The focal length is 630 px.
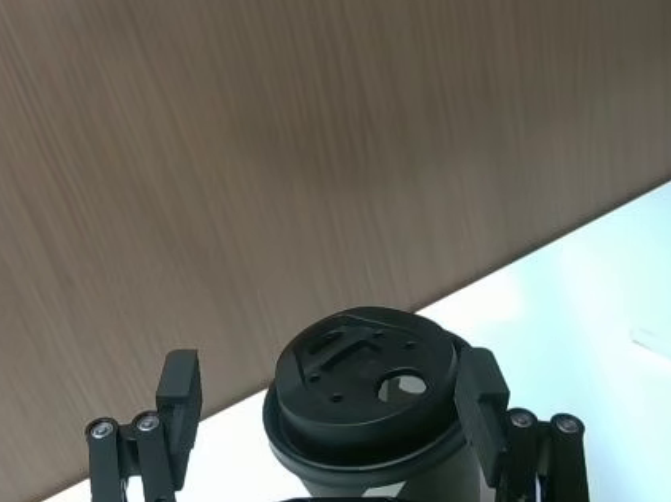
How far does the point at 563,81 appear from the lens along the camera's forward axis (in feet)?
1.546

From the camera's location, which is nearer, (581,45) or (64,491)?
(64,491)

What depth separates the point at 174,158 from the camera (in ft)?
1.168

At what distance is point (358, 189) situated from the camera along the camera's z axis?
419mm

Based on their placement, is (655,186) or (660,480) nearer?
(660,480)

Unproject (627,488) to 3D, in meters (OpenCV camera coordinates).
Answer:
(0.135, 0.110, 0.296)

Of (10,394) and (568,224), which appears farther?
(568,224)

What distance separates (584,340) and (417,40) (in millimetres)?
217

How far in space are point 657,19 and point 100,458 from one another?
518 millimetres

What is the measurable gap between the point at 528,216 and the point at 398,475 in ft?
1.070

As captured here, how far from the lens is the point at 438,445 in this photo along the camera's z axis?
217 millimetres

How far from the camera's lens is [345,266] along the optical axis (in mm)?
434

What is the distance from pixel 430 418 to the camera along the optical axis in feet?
0.716

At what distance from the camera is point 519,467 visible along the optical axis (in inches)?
5.87

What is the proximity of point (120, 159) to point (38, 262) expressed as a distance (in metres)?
0.073

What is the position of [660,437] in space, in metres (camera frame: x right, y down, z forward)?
(0.161, 0.093, 0.318)

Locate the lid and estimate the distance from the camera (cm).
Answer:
(368, 383), 23.6 cm

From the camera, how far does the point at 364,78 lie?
396 mm
